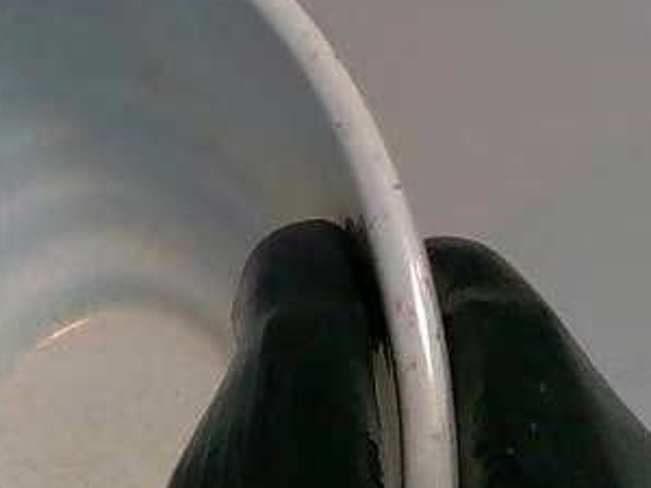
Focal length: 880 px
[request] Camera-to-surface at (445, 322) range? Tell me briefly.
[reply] 7.4 cm or so.
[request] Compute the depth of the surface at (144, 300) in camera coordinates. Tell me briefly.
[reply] I'd say 14.5 cm.
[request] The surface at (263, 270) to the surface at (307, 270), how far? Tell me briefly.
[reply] ~0.5 cm
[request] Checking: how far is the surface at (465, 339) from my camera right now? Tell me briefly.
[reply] Looks like 7.1 cm.
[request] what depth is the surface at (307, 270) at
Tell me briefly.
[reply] The depth is 7.7 cm.
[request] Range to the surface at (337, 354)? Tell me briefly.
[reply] Roughly 6.6 cm.
